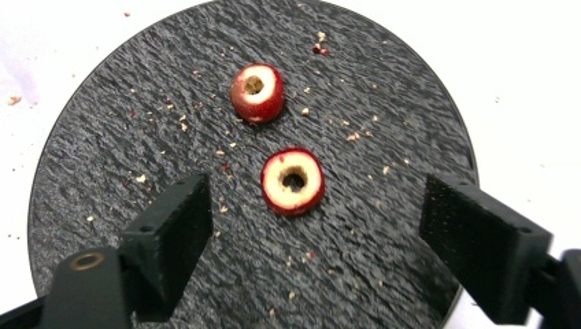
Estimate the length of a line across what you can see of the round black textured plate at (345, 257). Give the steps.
Actual span: about 20.9 cm
Opposite edges: (40, 163), (473, 163)
Span in pixels = 473 - 40 = 433 px
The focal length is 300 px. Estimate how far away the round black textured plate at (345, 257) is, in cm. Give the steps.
Depth = focal length * actual span / span in pixels = 300 * 20.9 / 433 = 14.5 cm
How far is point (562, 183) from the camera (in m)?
0.15
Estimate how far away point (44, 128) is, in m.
0.18
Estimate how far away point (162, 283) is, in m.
0.07
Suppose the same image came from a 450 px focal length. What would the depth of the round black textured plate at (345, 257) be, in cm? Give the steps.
Depth = focal length * actual span / span in pixels = 450 * 20.9 / 433 = 21.7 cm
